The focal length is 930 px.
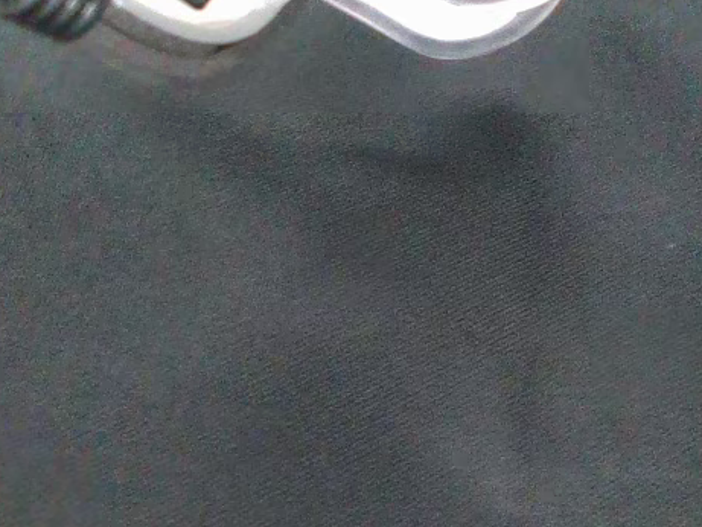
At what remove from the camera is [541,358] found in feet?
0.52

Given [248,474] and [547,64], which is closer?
[248,474]

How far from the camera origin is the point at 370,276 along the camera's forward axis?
6.38 inches

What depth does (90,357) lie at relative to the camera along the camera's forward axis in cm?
15.0

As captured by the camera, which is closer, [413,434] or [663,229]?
[413,434]

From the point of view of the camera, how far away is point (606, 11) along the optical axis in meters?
0.20

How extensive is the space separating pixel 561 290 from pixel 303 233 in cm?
4.7

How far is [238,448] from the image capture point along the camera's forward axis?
0.15m

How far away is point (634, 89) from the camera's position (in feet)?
0.62

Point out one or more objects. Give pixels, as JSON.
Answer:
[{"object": "weighing funnel", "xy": [497, 5]}]

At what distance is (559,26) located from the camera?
0.19 metres

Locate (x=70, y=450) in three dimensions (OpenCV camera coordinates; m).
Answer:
(-0.042, 0.028, 0.143)

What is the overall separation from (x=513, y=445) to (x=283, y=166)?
64mm

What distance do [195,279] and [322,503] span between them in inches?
1.71

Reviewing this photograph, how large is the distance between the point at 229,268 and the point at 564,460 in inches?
2.55

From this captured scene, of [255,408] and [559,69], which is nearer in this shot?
[255,408]

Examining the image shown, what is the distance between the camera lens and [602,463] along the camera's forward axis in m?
0.15

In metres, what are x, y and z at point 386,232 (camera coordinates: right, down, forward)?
(0.006, -0.006, 0.167)
